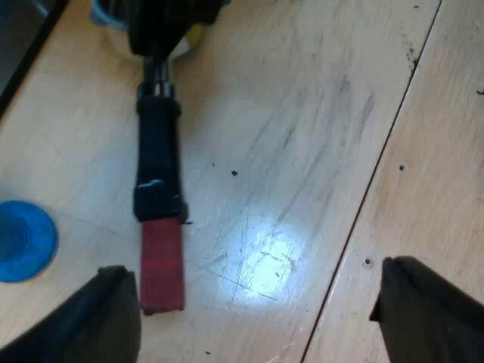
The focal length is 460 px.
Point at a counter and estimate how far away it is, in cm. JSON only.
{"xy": [303, 113], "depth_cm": 32.5}
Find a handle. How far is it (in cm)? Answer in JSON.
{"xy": [159, 162], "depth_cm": 25.0}
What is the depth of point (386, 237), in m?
0.306
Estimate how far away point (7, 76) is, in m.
0.305
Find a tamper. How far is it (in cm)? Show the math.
Position in the image: (22, 240)
Edges: (29, 203), (29, 278)
Size in pixels = 278 − 203 = 75 px
Actual size ≈ 4.7 cm
Depth = focal length × actual size / size in pixels = 460 × 4.7 / 75 = 28.8 cm
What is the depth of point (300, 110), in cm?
32.5
